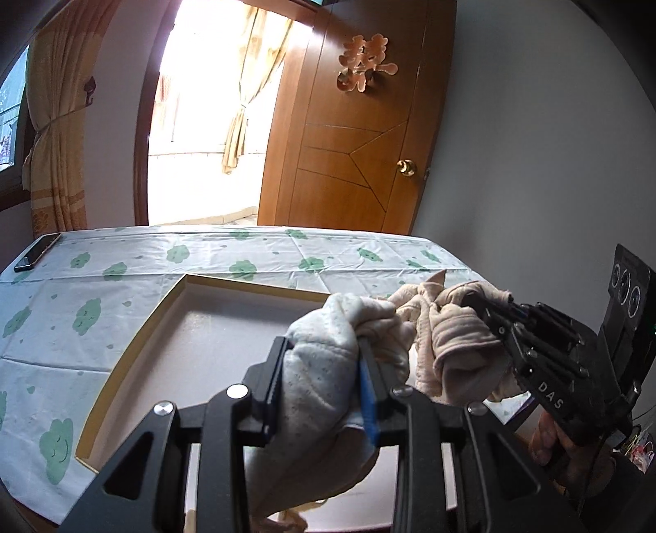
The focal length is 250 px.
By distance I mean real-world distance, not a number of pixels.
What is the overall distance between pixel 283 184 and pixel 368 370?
4.344ft

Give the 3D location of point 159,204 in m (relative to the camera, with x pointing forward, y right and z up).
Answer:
(2.020, -1.587, 0.745)

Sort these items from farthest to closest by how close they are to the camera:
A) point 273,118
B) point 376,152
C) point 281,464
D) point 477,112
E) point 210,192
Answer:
point 210,192 → point 273,118 → point 376,152 → point 477,112 → point 281,464

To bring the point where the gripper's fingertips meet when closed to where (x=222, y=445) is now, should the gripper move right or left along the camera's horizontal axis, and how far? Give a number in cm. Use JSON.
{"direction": "left", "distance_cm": 2.6}

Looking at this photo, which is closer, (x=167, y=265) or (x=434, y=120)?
(x=167, y=265)

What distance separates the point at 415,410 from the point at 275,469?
0.06 meters

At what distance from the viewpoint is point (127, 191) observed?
2.471 feet

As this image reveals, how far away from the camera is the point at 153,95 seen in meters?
0.61

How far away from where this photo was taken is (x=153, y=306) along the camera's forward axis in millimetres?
253

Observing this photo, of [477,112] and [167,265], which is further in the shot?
[477,112]

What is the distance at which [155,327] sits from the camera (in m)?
0.21

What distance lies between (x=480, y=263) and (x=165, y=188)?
2.57 metres

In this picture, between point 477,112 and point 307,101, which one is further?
point 307,101

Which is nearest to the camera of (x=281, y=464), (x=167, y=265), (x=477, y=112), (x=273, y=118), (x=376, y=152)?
(x=281, y=464)

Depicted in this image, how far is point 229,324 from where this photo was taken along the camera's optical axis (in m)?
0.26

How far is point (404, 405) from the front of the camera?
7.0cm

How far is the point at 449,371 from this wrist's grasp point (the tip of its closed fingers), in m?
0.08

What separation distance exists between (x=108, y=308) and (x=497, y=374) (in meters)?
0.39

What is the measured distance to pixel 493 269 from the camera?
2.358 ft

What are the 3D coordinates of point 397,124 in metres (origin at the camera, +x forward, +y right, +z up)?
(0.776, 0.289, 0.581)

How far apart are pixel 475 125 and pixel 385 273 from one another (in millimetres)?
697

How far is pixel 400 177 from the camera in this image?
2.778 ft

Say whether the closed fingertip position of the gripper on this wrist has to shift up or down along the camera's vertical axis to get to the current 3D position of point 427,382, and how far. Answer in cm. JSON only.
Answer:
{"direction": "down", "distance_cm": 3.4}

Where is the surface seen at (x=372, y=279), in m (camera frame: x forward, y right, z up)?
(0.421, 0.089, 0.000)

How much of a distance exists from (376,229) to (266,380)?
966mm

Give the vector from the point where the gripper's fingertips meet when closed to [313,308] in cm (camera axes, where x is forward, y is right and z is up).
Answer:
(16.9, -0.7, 0.0)

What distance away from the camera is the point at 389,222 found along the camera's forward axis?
0.94 metres
